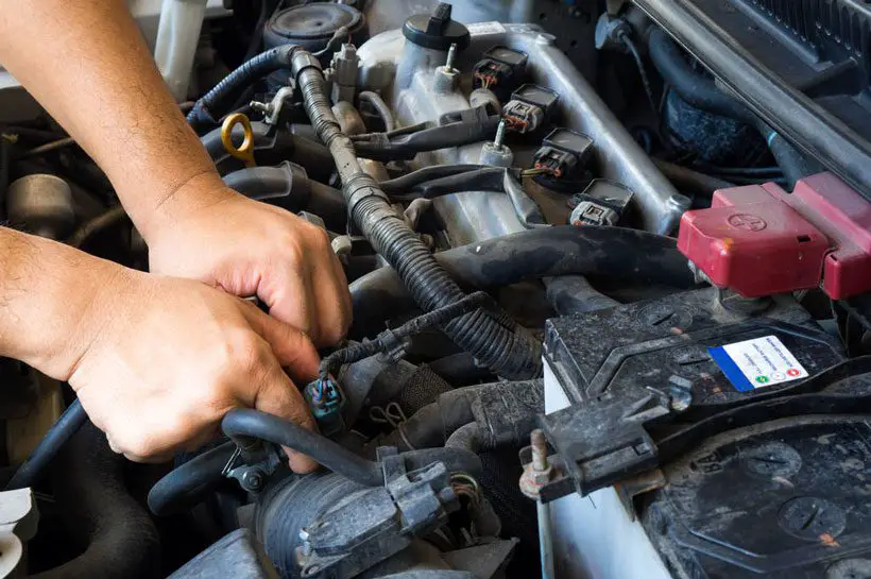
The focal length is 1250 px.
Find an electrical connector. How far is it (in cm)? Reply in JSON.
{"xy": [529, 107], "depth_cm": 120.8}
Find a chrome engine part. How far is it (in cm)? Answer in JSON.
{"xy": [544, 73], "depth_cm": 128.9}
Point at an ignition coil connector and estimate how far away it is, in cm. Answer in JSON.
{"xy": [563, 153], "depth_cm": 115.7}
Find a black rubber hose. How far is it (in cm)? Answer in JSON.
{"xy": [532, 264], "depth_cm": 102.2}
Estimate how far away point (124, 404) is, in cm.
85.7
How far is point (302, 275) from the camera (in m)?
0.94
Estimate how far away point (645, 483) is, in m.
0.76
